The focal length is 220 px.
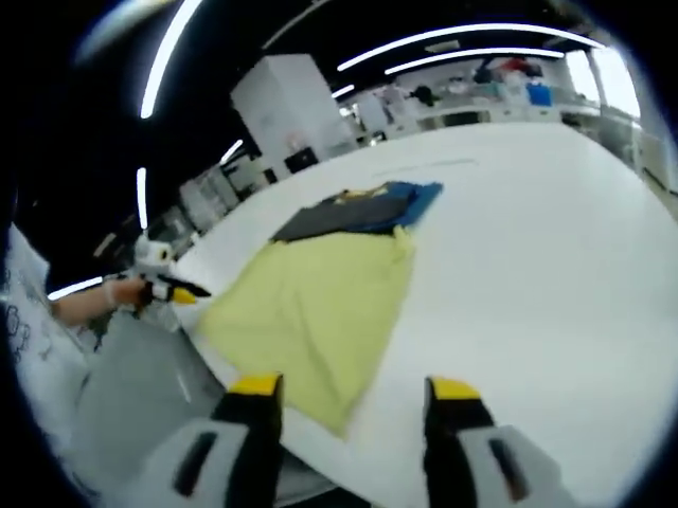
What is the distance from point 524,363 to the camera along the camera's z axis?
4.18 inches

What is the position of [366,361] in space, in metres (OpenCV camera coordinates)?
(0.013, 0.068, 0.160)

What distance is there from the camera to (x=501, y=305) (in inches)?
5.84

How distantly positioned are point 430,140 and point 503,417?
0.87 m

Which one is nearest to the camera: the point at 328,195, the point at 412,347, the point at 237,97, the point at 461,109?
the point at 412,347

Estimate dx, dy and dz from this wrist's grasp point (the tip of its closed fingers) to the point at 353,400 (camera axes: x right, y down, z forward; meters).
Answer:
(-0.008, 0.040, 0.018)

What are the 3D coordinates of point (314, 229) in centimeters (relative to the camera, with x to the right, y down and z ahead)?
(-6.5, -8.1, 40.4)

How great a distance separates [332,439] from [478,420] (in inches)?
4.30

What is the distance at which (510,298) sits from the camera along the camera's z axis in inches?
5.83

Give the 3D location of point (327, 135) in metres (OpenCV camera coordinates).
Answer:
(-0.290, -1.871, 2.621)

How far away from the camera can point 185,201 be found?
4.52 meters

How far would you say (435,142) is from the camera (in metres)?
0.64

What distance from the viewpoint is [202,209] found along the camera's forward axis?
192.61 inches

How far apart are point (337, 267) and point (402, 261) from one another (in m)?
0.09

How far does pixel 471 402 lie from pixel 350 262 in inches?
8.61

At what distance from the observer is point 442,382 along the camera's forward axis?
0.10m

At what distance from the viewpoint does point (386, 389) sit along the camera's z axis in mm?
144

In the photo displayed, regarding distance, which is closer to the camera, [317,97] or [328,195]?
[328,195]

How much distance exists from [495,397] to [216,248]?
3.152 feet

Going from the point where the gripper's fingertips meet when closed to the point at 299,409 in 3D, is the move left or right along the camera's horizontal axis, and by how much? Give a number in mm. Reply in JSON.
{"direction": "left", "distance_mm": 52}

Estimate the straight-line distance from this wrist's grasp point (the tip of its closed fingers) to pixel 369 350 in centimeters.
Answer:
3.9

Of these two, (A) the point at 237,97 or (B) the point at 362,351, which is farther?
(A) the point at 237,97

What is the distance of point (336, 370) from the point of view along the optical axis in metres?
0.16

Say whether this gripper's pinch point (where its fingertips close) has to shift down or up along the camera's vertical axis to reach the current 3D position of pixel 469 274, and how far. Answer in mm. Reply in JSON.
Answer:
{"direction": "up", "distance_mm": 53}

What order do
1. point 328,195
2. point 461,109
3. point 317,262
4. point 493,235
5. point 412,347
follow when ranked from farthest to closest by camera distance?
point 461,109 > point 328,195 > point 317,262 > point 493,235 > point 412,347

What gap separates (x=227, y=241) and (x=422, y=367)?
850mm

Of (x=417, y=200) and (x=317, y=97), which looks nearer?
(x=417, y=200)
